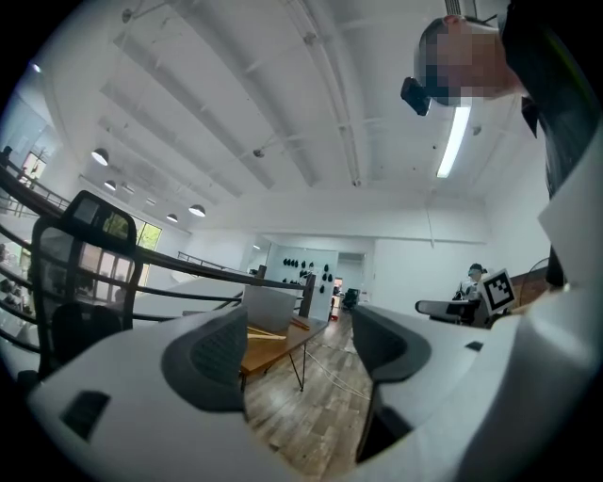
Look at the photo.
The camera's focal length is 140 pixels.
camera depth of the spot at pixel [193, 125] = 2.28 m
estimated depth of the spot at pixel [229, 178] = 4.11 m
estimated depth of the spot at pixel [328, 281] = 4.54 m
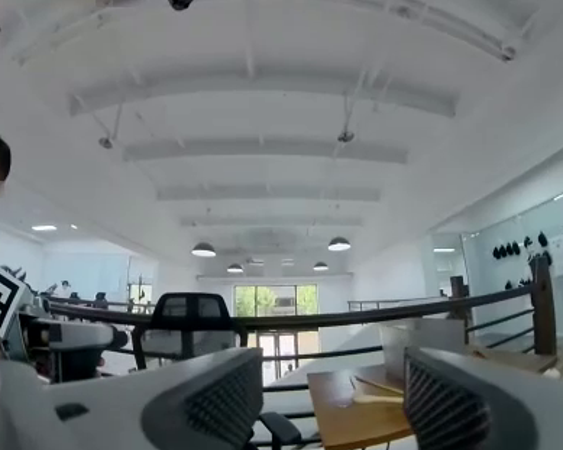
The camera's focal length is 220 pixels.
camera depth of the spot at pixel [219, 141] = 3.81 m
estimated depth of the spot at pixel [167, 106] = 2.98 m
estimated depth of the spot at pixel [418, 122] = 2.86 m
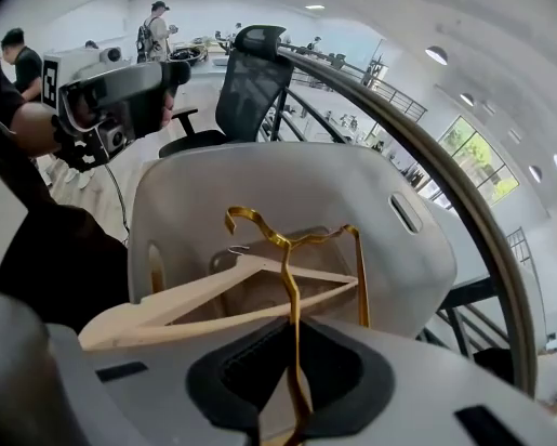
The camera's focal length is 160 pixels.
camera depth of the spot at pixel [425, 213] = 0.21 m
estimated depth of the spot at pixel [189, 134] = 1.01 m
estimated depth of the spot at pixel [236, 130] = 0.96 m
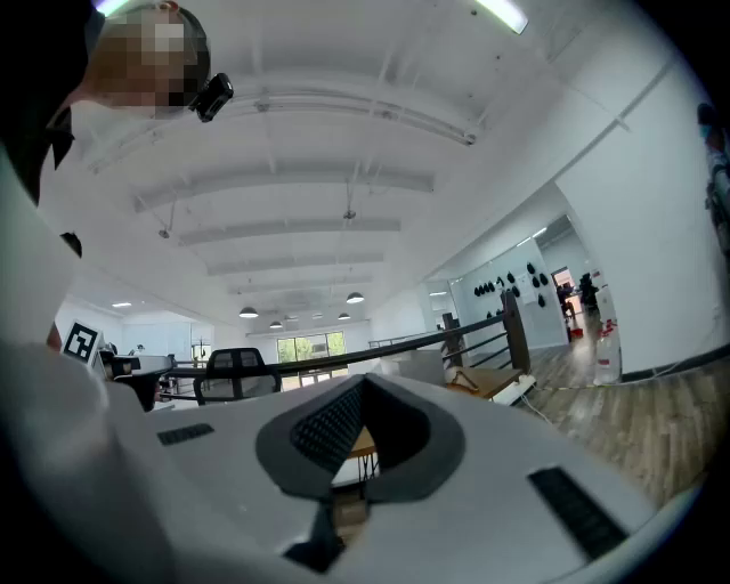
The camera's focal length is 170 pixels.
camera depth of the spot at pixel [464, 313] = 4.68 m
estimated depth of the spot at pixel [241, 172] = 2.00 m
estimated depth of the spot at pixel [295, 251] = 4.55 m
